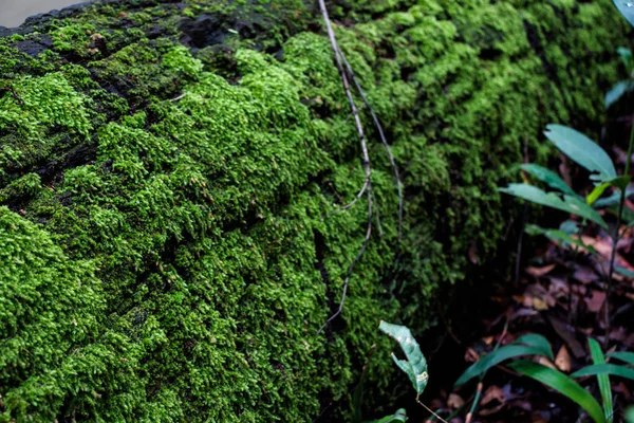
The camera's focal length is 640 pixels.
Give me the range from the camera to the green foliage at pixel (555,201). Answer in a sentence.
It's about 77.4 cm away.
